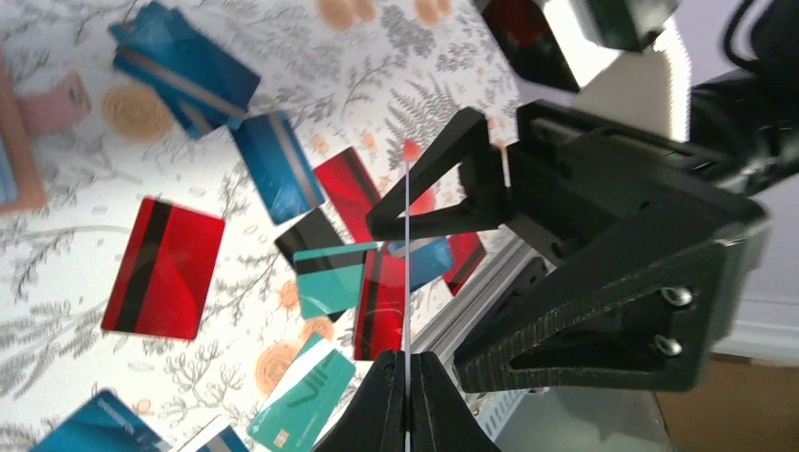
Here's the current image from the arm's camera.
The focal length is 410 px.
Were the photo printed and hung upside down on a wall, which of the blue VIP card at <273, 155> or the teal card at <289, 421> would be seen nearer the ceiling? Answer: the teal card
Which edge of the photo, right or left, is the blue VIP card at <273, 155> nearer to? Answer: left
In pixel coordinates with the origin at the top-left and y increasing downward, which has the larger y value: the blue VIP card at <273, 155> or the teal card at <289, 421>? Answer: the teal card
